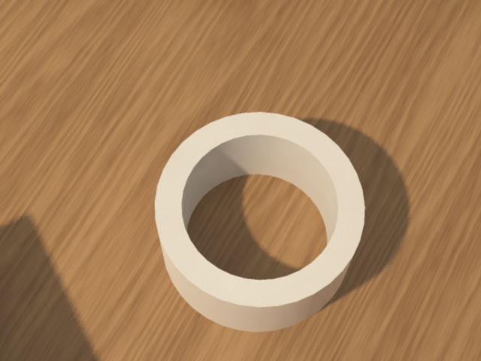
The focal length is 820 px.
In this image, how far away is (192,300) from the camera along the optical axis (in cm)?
41.2

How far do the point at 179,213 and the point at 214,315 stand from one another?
56 mm

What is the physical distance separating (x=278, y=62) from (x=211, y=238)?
0.117 meters

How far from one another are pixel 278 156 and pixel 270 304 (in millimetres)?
89

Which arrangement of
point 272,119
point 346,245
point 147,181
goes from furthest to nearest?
point 147,181
point 272,119
point 346,245

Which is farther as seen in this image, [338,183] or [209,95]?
[209,95]

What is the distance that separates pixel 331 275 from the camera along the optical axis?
384mm

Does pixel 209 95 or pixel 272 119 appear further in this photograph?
pixel 209 95

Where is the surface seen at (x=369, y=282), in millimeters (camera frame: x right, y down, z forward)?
(68, 54, 432)

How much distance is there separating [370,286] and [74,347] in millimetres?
156

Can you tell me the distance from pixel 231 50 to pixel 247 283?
166 mm

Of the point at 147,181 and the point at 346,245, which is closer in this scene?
the point at 346,245

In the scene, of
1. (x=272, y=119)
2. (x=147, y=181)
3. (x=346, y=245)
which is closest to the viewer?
(x=346, y=245)

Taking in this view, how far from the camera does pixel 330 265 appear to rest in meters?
0.386

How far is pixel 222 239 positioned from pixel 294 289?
2.85 inches

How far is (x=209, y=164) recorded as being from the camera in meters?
0.422

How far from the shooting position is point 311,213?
1.469ft

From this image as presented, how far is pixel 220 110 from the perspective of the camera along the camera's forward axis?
473 millimetres

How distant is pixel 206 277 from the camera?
0.382 m

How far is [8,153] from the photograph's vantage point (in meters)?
0.460

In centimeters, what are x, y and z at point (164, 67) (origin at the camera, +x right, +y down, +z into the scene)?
(-4.5, -6.7, 48.4)

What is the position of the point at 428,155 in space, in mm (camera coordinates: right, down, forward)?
(106, -14, 463)

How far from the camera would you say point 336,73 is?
1.589ft
